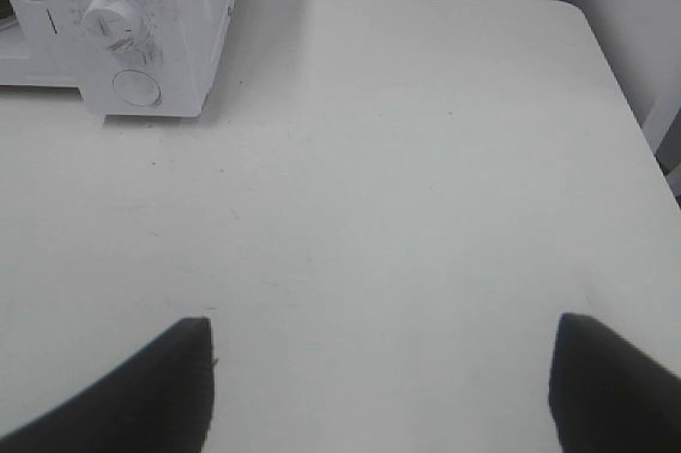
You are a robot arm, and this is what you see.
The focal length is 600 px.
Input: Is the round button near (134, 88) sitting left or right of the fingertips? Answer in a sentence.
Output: Horizontally, the round button near (134, 88) is offset from the gripper to the left.
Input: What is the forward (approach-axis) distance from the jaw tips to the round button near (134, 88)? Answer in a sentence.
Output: To be level with the round button near (134, 88), the gripper must still advance 39 centimetres.
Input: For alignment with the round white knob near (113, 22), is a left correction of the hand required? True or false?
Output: True
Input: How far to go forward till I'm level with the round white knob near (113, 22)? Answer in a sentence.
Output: The along-axis distance from the fingertips to the round white knob near (113, 22) works out to 35 centimetres.
